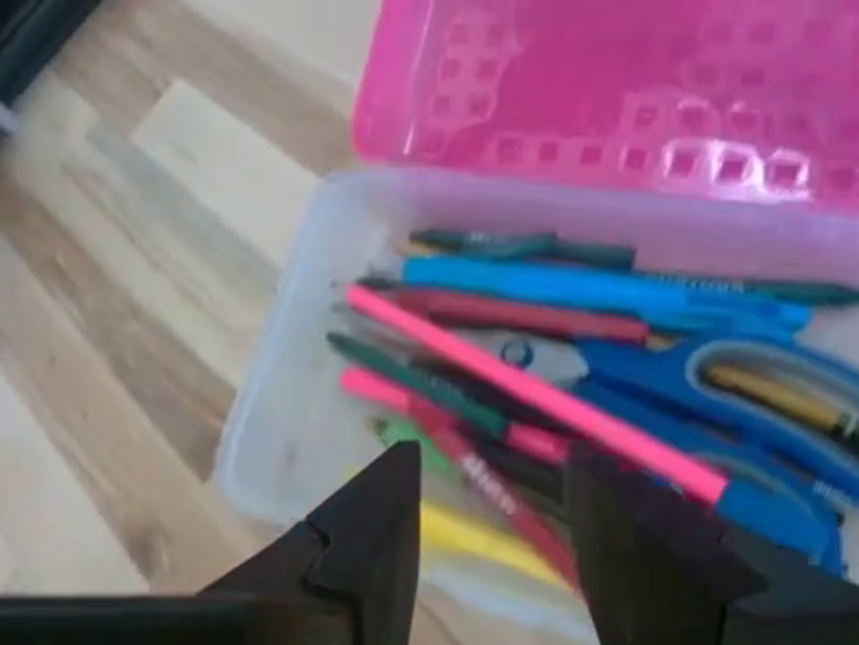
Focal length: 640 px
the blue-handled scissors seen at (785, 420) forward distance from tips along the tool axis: 64 mm.
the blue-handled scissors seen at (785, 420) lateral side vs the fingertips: Right.
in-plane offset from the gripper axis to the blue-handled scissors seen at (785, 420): 88 mm to the right, then 23 mm down.
